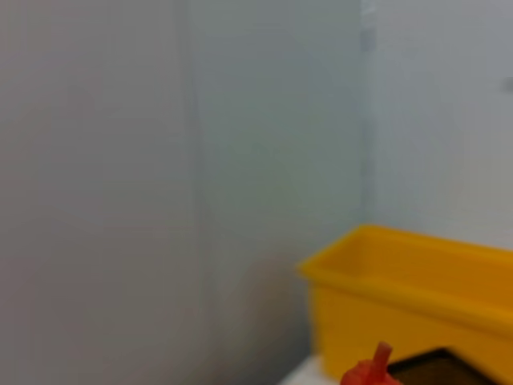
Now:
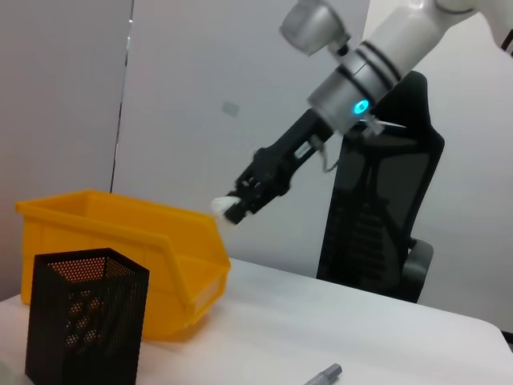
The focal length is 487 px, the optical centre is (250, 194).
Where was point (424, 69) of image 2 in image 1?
out of view
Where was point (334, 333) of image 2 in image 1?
out of view
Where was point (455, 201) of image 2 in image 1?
out of view
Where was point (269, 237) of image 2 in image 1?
out of view
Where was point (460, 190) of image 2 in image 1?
out of view
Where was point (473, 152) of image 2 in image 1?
out of view
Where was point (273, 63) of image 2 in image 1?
out of view
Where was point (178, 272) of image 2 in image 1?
out of view
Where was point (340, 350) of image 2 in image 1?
out of view
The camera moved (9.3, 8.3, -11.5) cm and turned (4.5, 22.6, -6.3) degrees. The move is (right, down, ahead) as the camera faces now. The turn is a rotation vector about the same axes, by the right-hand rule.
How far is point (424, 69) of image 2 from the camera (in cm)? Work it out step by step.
In image 1: out of view, so can't triangulate
Estimated depth ≈ 206.8 cm
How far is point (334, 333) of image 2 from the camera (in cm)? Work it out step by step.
In image 1: out of view, so can't triangulate
Estimated depth ≈ 62.0 cm
